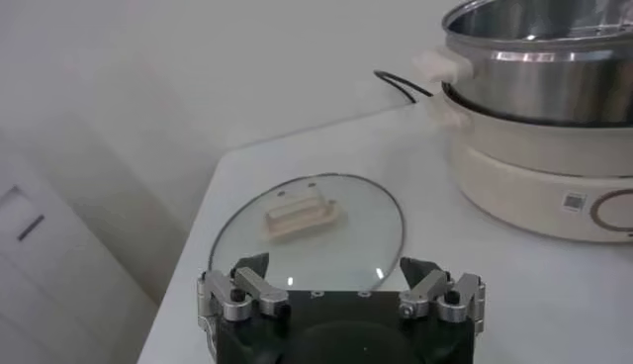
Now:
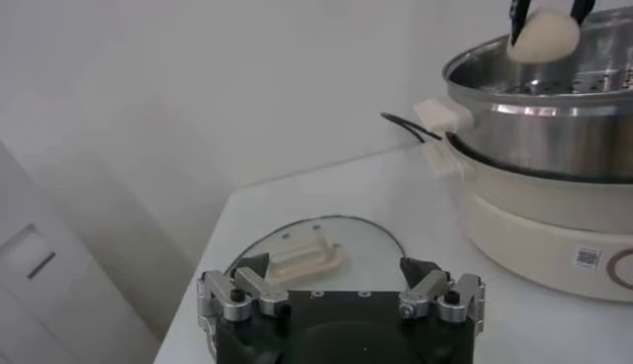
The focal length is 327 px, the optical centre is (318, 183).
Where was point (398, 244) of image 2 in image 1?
[393, 200]
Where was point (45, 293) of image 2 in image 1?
[38, 255]
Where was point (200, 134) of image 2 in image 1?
[188, 93]
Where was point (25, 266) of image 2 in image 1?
[14, 228]
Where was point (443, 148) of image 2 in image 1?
[439, 102]
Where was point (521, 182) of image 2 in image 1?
[516, 130]
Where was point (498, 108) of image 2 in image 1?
[498, 56]
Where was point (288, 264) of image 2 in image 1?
[285, 219]
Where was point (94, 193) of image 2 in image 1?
[79, 156]
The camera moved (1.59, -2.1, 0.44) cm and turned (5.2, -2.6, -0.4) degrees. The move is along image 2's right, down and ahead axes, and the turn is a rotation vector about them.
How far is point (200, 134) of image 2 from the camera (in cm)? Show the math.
In image 1: (188, 93)
Lens distortion: small
Without the rotation = (188, 93) rotated by (-5.2, 2.6, 0.4) degrees = (208, 125)
Parallax in y = 125 - 134 = -9 px, too small to triangulate
Depth by eye ~ 70.0 cm
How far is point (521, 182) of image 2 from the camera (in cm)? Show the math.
In image 1: (516, 130)
Lens distortion: small
Without the rotation = (516, 130) rotated by (-5.2, 2.6, 0.4) degrees = (535, 160)
Parallax in y = 160 - 182 = -22 px
Pixels from centre = 160 - 183 = -23 px
Depth = (focal length * move down - pixels from centre * move ahead) / parallax = (327 * (-2.1) - (-23) * 0.44) / (-22) = (-686.7 - (-10.12)) / (-22) = -676.58 / (-22) = 30.8 cm
